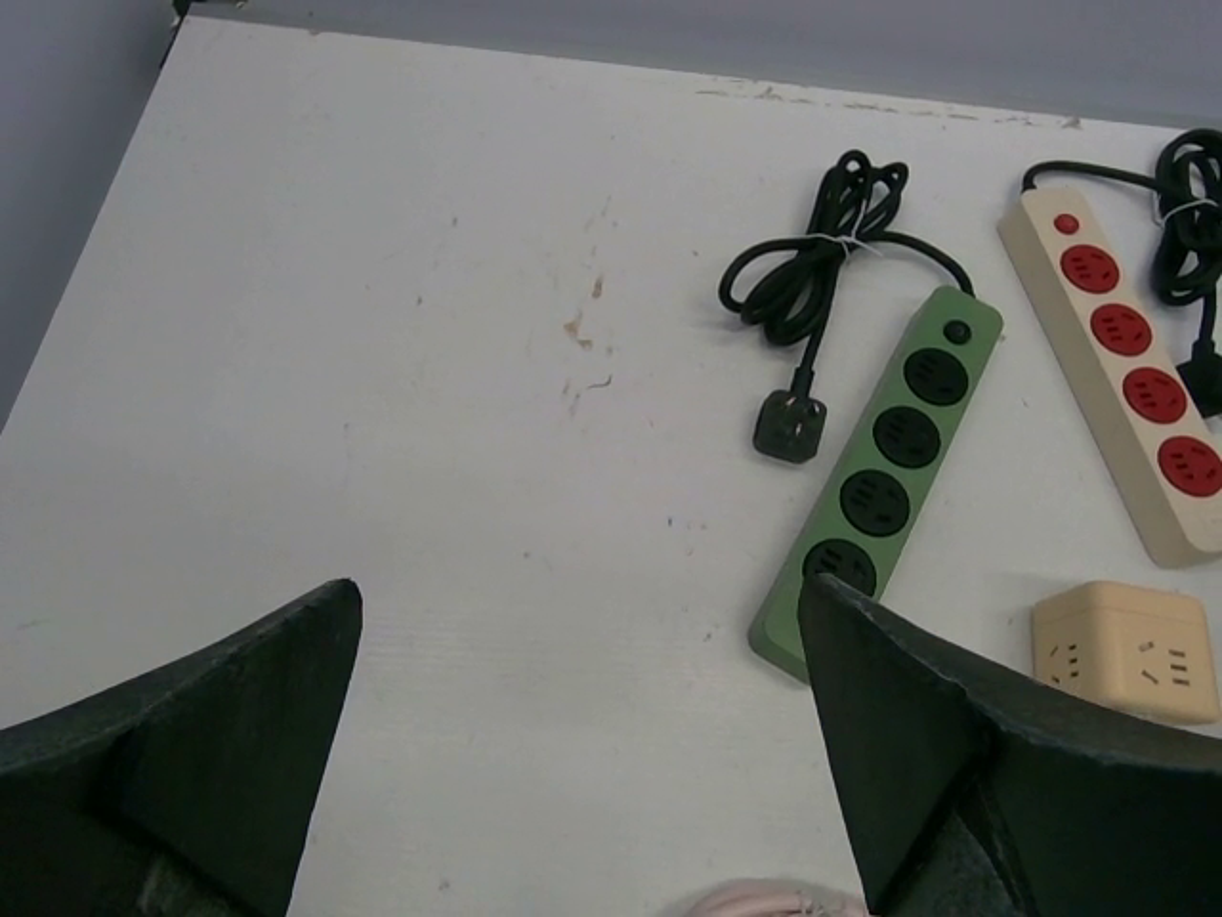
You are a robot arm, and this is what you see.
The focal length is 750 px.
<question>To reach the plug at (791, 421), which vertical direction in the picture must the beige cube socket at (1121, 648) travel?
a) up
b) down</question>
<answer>a) up</answer>
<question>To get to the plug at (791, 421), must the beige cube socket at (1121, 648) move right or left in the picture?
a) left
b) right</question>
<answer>a) left</answer>
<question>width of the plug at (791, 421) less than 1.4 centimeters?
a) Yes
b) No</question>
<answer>b) No</answer>
